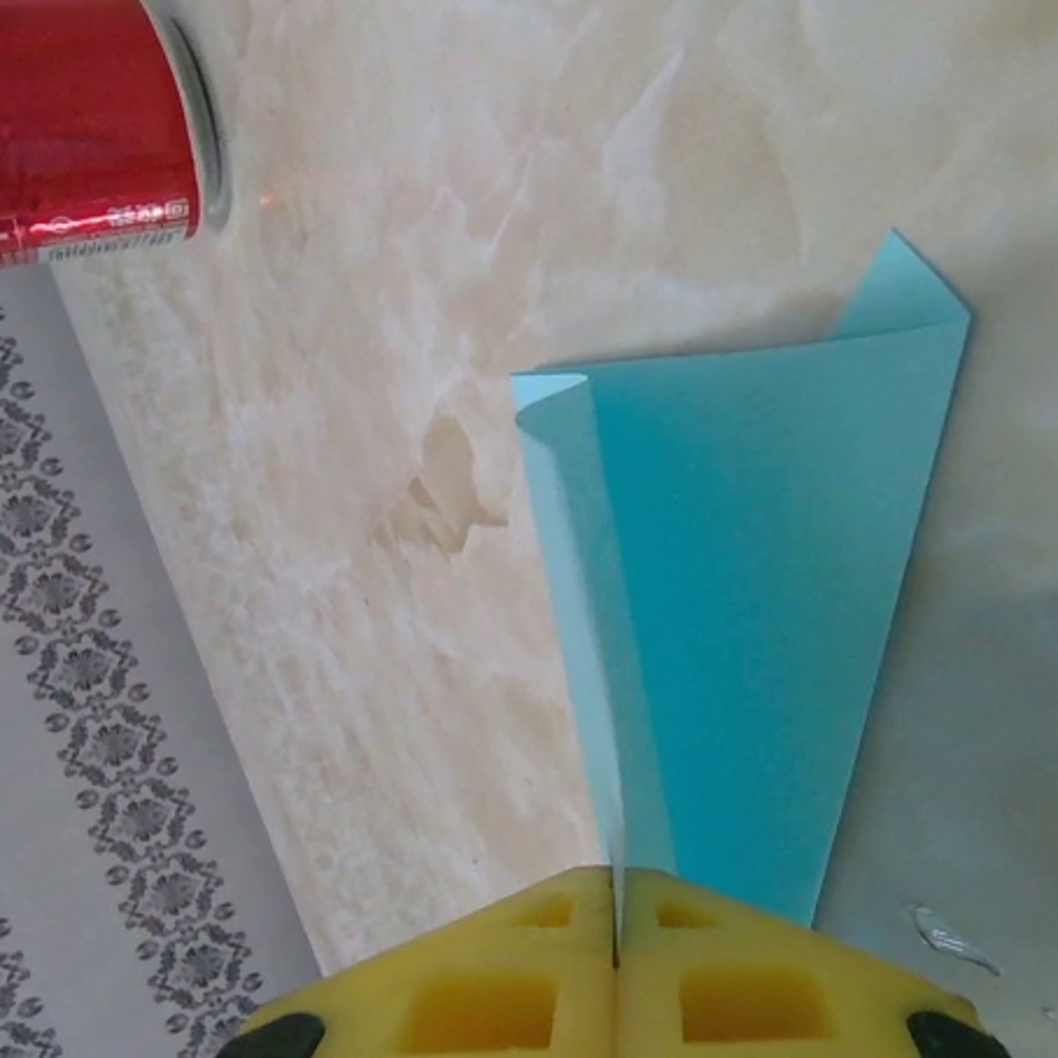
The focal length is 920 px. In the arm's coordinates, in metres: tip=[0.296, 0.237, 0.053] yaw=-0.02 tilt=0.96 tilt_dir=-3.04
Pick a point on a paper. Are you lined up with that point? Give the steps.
Paper: pixel (730, 499)
Going straight down, the gripper lands at: (867, 760)
Error right in the image: about -0.021 m
Error up in the image: about 0.029 m
Image right, in the arm's axes = (cos(yaw), sin(yaw)) = (cos(-0.02), sin(-0.02)) = (1.000, -0.020)
Image up, in the arm's axes = (-sin(yaw), cos(yaw)) = (0.020, 1.000)
Move = error right * image right + error up * image up = -0.021 * (1.000, -0.020) + 0.029 * (0.020, 1.000) = (-0.020, 0.029) m
Target = tip + move = (0.296, 0.237) + (-0.020, 0.029) = (0.276, 0.266) m
Distance to move = sqrt((-0.020)^2 + 0.029^2) = 0.035 m
Lined up (within 0.02 m)? 0.035 >= 0.02, so no
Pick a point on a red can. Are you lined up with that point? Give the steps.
Red can: pixel (31, 129)
Going straight down, the gripper lands at: (867, 760)
Error right in the image: about -0.226 m
Error up in the image: about 0.055 m
Image right, in the arm's axes = (cos(yaw), sin(yaw)) = (cos(-0.02), sin(-0.02)) = (1.000, -0.020)
Image up, in the arm's axes = (-sin(yaw), cos(yaw)) = (0.020, 1.000)
Move = error right * image right + error up * image up = -0.226 * (1.000, -0.020) + 0.055 * (0.020, 1.000) = (-0.225, 0.060) m
Target = tip + move = (0.296, 0.237) + (-0.225, 0.060) = (0.071, 0.297) m
Distance to move = sqrt((-0.225)^2 + 0.060^2) = 0.233 m
Lined up (within 0.02 m)? 0.233 >= 0.02, so no
